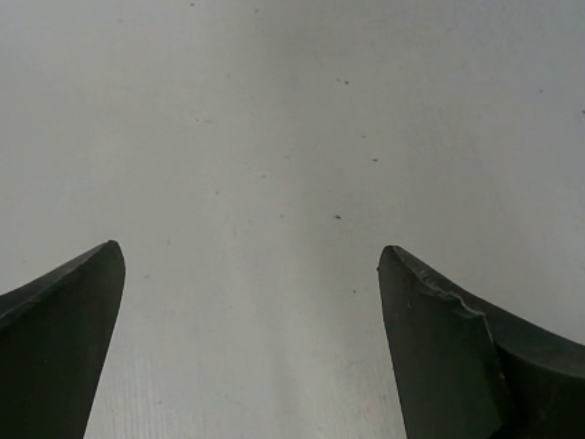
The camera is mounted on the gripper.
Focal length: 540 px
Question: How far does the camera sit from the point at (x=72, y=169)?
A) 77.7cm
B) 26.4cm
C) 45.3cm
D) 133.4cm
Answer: C

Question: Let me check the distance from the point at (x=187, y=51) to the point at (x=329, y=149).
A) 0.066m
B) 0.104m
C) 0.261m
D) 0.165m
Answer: D

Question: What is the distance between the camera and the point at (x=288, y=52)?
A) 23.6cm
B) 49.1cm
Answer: B

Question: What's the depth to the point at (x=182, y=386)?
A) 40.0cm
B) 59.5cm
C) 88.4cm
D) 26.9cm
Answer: A

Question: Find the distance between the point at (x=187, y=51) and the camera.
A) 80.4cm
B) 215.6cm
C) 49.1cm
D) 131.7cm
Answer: C

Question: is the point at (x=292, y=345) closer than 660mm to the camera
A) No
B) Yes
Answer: B

